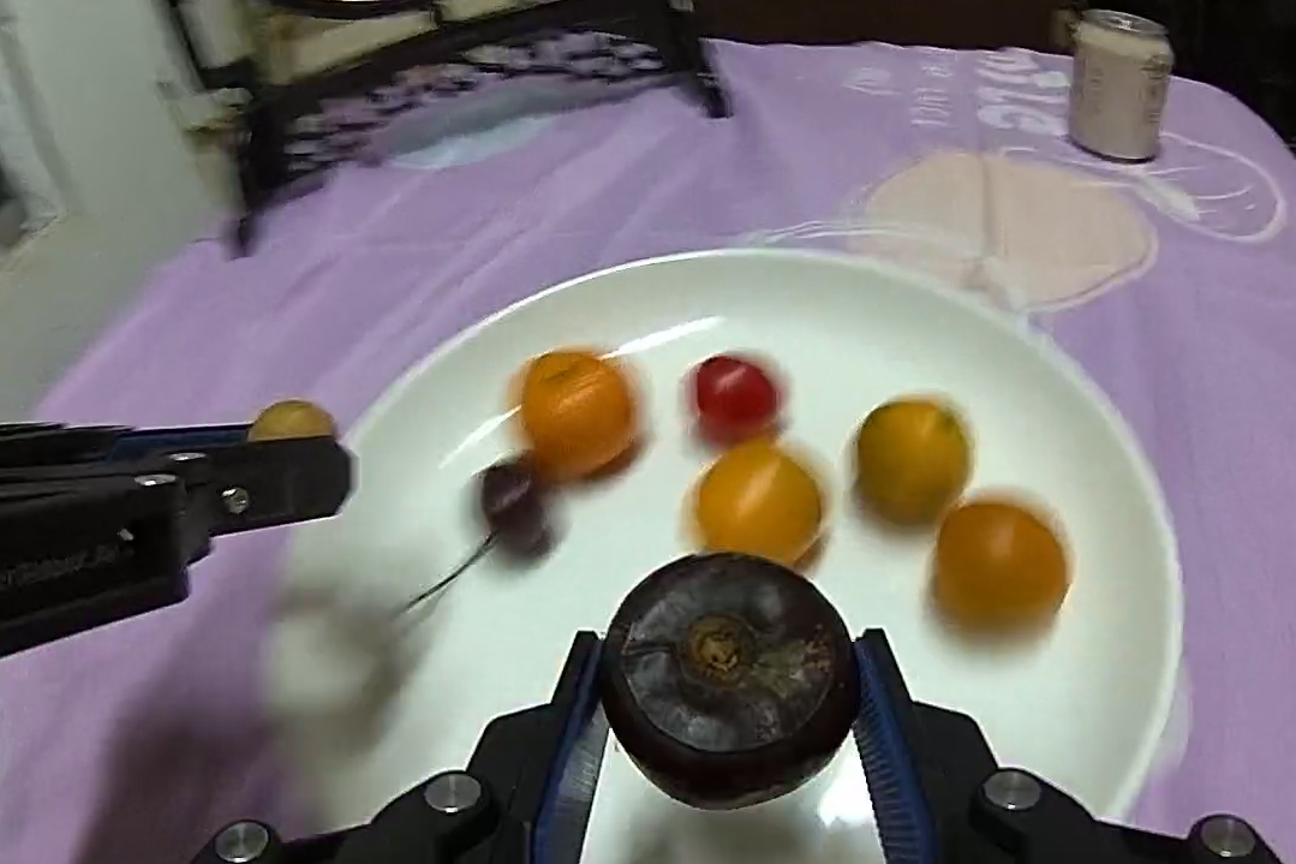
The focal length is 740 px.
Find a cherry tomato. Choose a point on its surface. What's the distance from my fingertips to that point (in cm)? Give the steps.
Where the fingertips would meet: at (743, 668), depth ≈ 12.9 cm
Cherry tomato: at (735, 393), depth ≈ 23.1 cm
Forward = object depth − fingertip depth = 23.1 − 12.9 = 10.2 cm
Right of the fingertips ≈ -0.1 cm
Down from the fingertips ≈ -5.9 cm
Straight-line distance = √(forward² + right² + down²) = √(10.2² + (-0.1)² + (-5.9)²) = 11.8 cm
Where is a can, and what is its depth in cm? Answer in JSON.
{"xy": [1122, 57], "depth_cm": 34.7}
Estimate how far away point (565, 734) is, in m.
0.090
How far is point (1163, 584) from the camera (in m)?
0.165
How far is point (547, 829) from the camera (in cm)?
7.3
